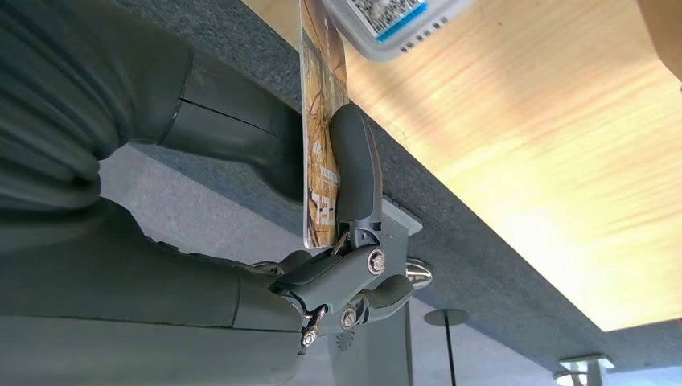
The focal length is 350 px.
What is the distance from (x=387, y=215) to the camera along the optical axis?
4.615 feet
